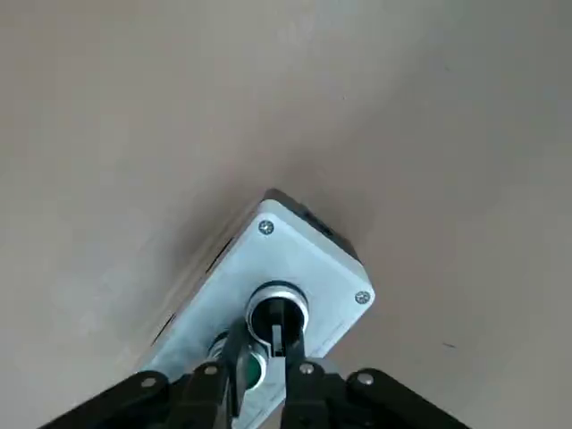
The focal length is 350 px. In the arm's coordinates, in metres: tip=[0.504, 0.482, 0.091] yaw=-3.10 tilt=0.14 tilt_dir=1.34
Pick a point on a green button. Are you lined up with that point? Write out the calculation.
Green button: pixel (254, 368)
Where the gripper would land: (268, 337)
Error right in the picture ≈ -0.007 m
Error up in the picture ≈ -0.017 m
Picture right, in the arm's axes = (cos(yaw), sin(yaw)) = (cos(-3.10), sin(-3.10)) = (-0.999, -0.042)
Picture up, in the arm's axes = (-sin(yaw), cos(yaw)) = (0.042, -0.999)
Move = error right × picture right + error up × picture up = -0.007 × (-0.999, -0.042) + (-0.017) × (0.042, -0.999) = (0.006, 0.017) m
Goal = tip + move = (0.504, 0.482) + (0.006, 0.017) = (0.510, 0.499) m
Length of the move = √(0.006² + 0.017²) = 0.018 m
Lined up (within 0.02 m)? 0.018 < 0.02, so yes
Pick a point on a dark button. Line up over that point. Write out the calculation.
Dark button: pixel (277, 302)
Where the gripper would land: (268, 337)
Error right in the picture ≈ 0.005 m
Error up in the picture ≈ 0.015 m
Picture right, in the arm's axes = (cos(yaw), sin(yaw)) = (cos(-3.10), sin(-3.10)) = (-0.999, -0.042)
Picture up, in the arm's axes = (-sin(yaw), cos(yaw)) = (0.042, -0.999)
Move = error right × picture right + error up × picture up = 0.005 × (-0.999, -0.042) + 0.015 × (0.042, -0.999) = (-0.004, -0.015) m
Goal = tip + move = (0.504, 0.482) + (-0.004, -0.015) = (0.500, 0.467) m
Length of the move = √((-0.004)² + (-0.015)²) = 0.016 m
Lined up to begin with (within 0.02 m)? 0.016 < 0.02, so yes
